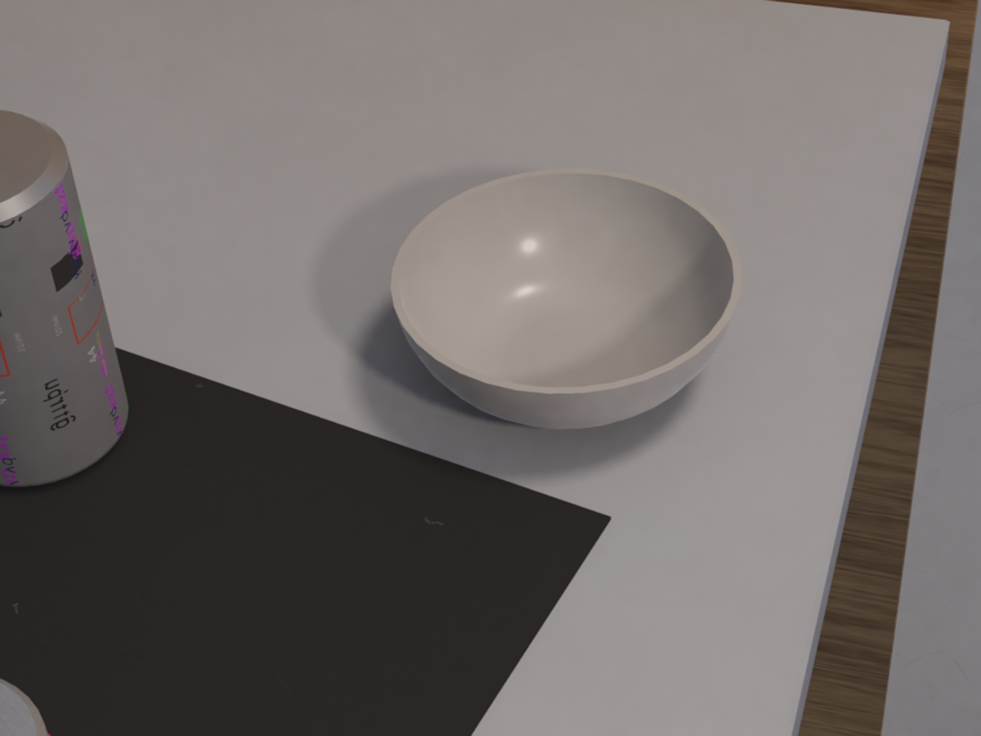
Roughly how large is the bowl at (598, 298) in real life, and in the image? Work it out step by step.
Physical size: about 12.2 cm
Edges: (392, 298), (738, 298)
Size in the image = 738 - 392 = 346 px
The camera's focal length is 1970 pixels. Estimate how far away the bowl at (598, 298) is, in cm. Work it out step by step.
Depth = focal length * physical size / size in the image = 1970 * 12.2 / 346 = 69.5 cm
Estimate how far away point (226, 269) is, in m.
0.789
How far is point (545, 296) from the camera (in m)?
0.758
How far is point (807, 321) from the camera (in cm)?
74.8
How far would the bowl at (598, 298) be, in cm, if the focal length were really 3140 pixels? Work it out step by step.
Depth = focal length * physical size / size in the image = 3140 * 12.2 / 346 = 110.7 cm
